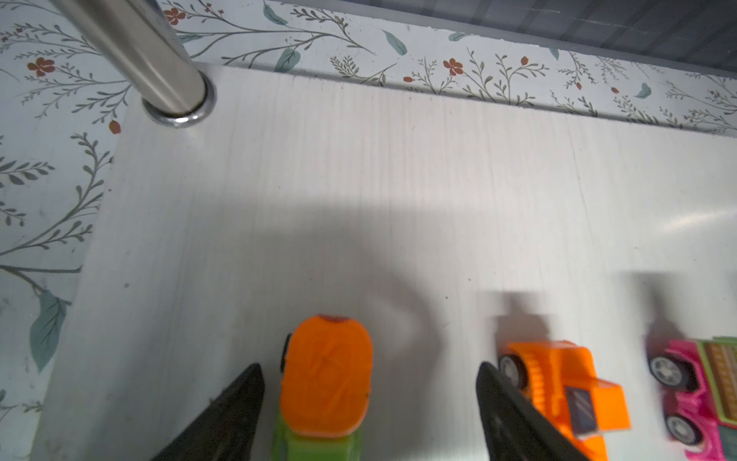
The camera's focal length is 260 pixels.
**Is the tool tip left of the white board at (472, 224)? (Y/N)**
Y

**How far past the fingertips, in the pointing direction, is the white board at (472, 224)?**
5.5 centimetres

**What offset, measured in the gripper's frame, separates the fingertips from the orange toy vehicle at (549, 368)?**
right: 6.8 centimetres, up: 0.1 centimetres, forward: 0.3 centimetres

**What is the up/down distance the TCP must travel in the tool frame to align with the white board at (472, 224)?**
up: 3.2 centimetres

